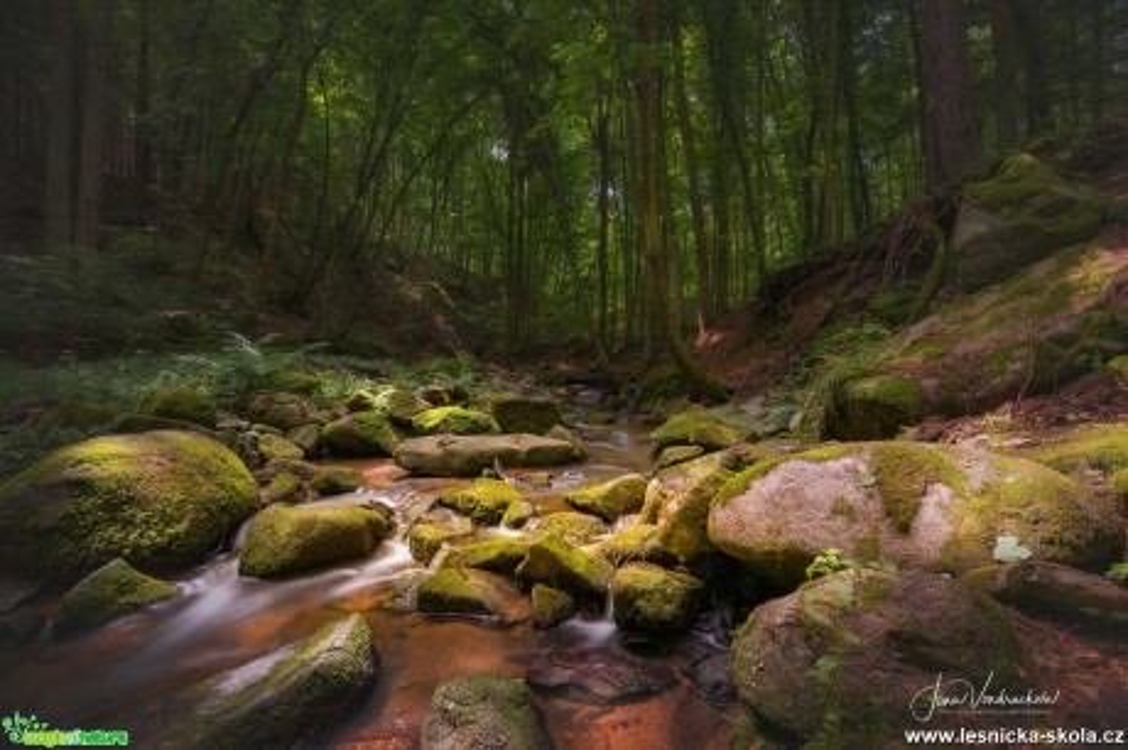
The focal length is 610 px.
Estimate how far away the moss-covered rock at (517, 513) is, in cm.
537.5
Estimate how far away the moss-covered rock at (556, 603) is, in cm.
388.1
